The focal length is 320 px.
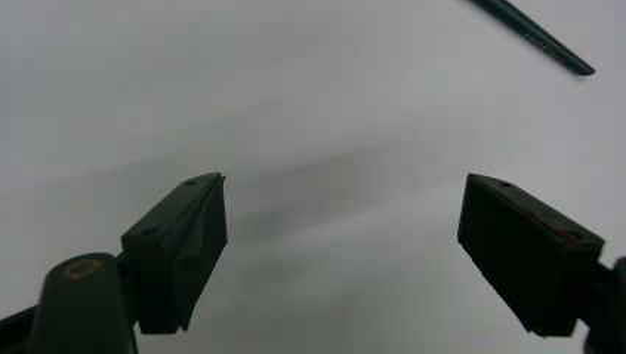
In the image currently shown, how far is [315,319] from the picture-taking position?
0.428ft

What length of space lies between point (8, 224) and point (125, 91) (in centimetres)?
6.2

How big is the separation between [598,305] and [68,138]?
0.522ft

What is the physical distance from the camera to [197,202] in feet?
0.26

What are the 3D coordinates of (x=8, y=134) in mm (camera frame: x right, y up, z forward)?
(-108, 15, 113)

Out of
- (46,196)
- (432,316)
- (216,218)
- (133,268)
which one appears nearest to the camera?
(133,268)

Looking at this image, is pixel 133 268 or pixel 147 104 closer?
pixel 133 268

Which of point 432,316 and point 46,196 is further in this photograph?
point 432,316

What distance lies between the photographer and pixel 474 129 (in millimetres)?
144

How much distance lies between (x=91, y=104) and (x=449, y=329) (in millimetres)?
172

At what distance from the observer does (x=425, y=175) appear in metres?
0.14

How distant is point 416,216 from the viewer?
13.9 cm

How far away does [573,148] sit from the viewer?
15.3 centimetres

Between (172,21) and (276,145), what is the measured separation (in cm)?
6.2

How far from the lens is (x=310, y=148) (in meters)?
0.13

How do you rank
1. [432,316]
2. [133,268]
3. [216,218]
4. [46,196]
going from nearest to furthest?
[133,268] < [216,218] < [46,196] < [432,316]

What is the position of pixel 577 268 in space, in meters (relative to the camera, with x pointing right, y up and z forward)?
(0.053, -0.018, 0.064)

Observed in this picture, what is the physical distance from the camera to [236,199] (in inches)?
4.97

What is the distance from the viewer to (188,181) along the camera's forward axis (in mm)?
91

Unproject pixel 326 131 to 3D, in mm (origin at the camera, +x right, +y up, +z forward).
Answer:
(5, 19, 133)

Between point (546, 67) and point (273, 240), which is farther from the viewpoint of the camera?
point (546, 67)

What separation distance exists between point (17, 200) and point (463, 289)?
18.0 cm

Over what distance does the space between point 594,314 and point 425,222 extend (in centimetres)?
7.8
